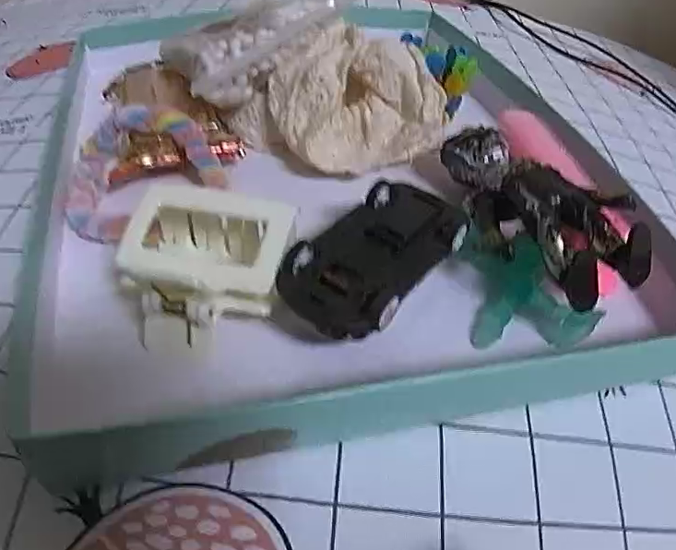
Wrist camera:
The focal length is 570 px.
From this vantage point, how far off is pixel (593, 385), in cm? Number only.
16.8
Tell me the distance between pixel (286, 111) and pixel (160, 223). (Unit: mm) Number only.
84
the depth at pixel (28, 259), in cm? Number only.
15.8
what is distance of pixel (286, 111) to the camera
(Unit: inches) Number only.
9.1
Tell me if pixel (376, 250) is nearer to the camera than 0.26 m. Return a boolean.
true
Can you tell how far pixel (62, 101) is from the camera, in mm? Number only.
238
